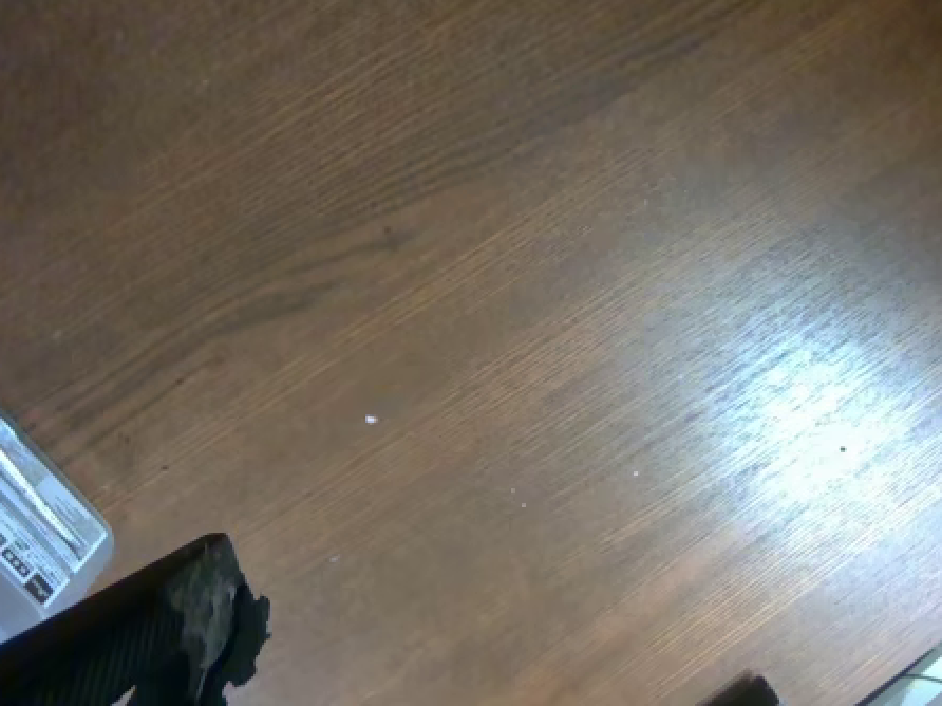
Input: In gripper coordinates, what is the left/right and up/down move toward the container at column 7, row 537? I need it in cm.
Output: left: 20.2 cm, down: 9.9 cm
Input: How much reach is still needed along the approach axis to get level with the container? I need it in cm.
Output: 11.5 cm
